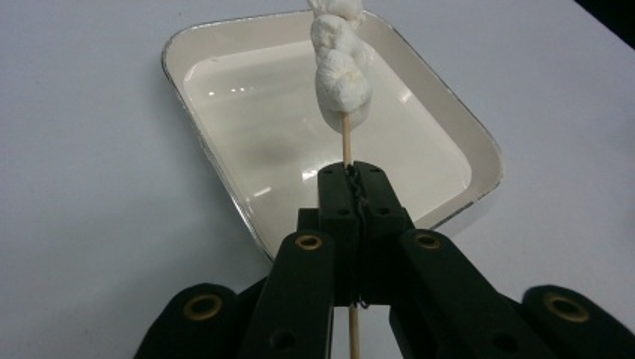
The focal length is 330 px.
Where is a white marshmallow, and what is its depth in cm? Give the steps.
Position in the image: (342, 86)
Edges: (324, 56), (358, 124)
Apparent span = √((358 − 324)² + (124 − 56)²) = 76 px
Actual span ≈ 2.3 cm
Depth = focal length × actual span ÷ apparent span = 330 × 2.3 ÷ 76 = 10.0 cm
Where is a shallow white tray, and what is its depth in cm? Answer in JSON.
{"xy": [238, 63], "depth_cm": 18.8}
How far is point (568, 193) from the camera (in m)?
0.212
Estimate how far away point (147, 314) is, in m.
0.117
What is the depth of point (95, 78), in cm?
16.0
